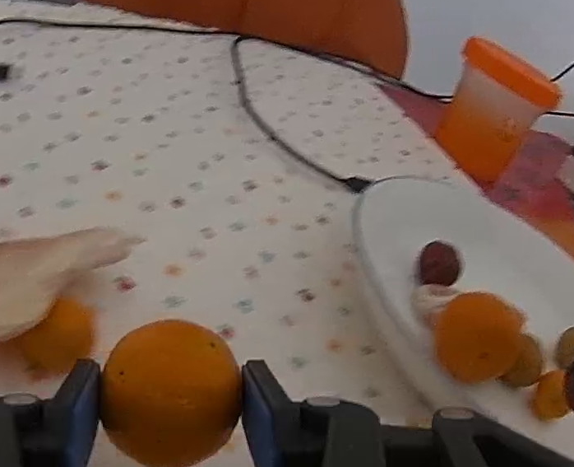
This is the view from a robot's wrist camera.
<question>Find the distance between the point at (401, 334) and the camera.
A: 16.1 in B: 9.3 in</question>
<answer>B: 9.3 in</answer>
<question>camera to the point at (569, 33) distance pls
A: 18.8 in B: 35.7 in</question>
<answer>B: 35.7 in</answer>
<question>need distance the point at (401, 334) to the point at (34, 177)
A: 7.1 in B: 11.8 in</question>
<answer>A: 7.1 in</answer>
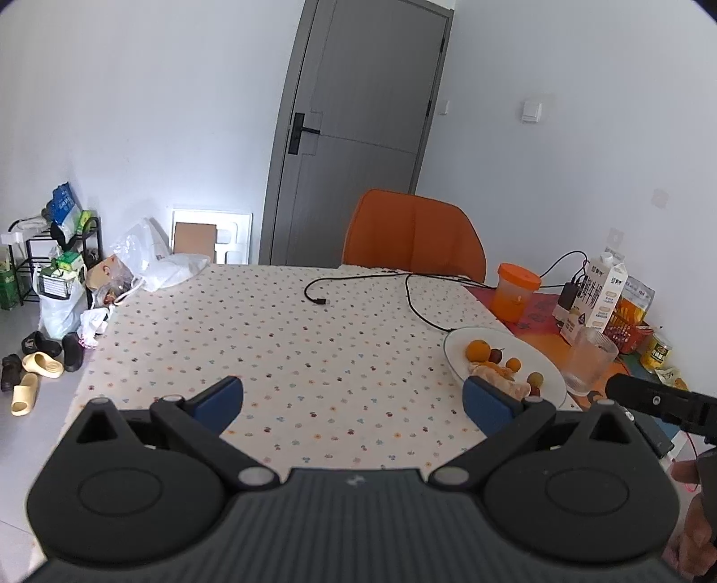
<question>Find the distance between the point at (226, 222) and the camera.
A: 67.6 in B: 45.9 in</question>
<answer>A: 67.6 in</answer>
<question>camera to the point at (92, 246) distance pls
A: 21.9 in B: 57.7 in C: 93.8 in D: 35.5 in</question>
<answer>B: 57.7 in</answer>
<question>need distance the point at (542, 420) to the point at (92, 246)
A: 46.4 in B: 83.4 in</question>
<answer>B: 83.4 in</answer>
